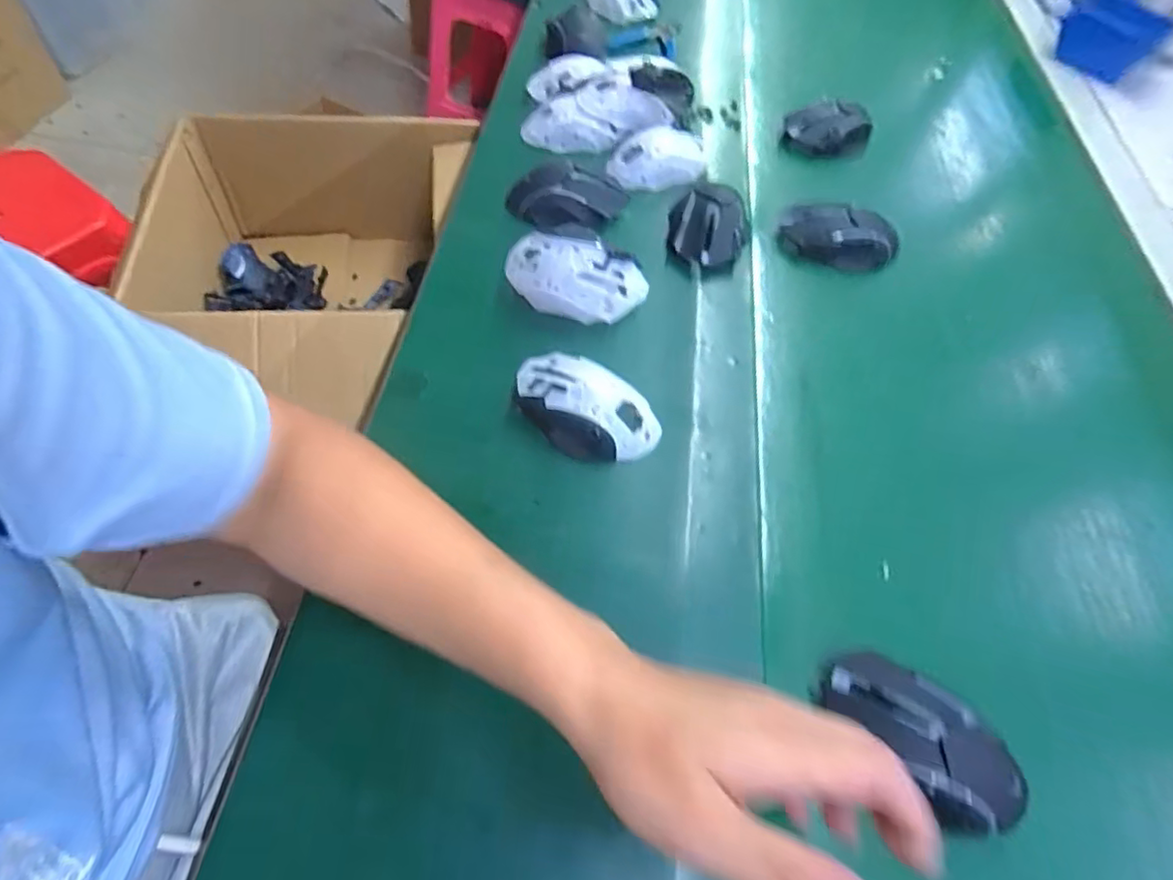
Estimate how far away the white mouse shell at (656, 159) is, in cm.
62.7
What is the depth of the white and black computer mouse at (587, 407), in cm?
46.3
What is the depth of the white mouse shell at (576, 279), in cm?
51.4
